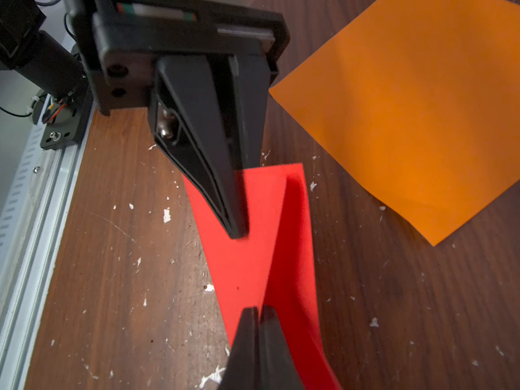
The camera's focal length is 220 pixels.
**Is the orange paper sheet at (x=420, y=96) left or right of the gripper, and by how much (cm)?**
Close to 14.0 cm to the right.

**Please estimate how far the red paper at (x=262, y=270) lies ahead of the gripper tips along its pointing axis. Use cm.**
1.1 cm more.

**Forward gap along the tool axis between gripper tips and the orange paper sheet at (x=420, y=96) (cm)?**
That'd be 13.5 cm.

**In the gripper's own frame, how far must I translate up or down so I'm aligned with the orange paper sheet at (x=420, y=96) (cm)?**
Move the gripper 7.6 cm up.

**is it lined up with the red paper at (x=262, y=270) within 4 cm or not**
yes

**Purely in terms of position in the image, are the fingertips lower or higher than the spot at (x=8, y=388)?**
The fingertips are higher in the image.

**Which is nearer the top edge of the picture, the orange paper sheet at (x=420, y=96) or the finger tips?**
The orange paper sheet at (x=420, y=96) is closer to the top edge than the finger tips.

